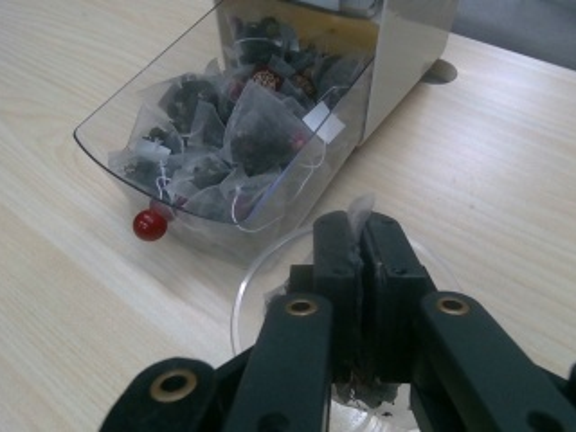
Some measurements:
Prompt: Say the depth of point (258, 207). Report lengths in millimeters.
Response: 184 mm

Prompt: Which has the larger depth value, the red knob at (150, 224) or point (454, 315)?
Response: the red knob at (150, 224)

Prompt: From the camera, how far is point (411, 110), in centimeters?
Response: 32.2 cm

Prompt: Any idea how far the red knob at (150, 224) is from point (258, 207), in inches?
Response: 2.6 in

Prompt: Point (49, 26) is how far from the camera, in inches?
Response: 16.8 in

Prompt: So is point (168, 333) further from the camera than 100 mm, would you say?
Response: yes

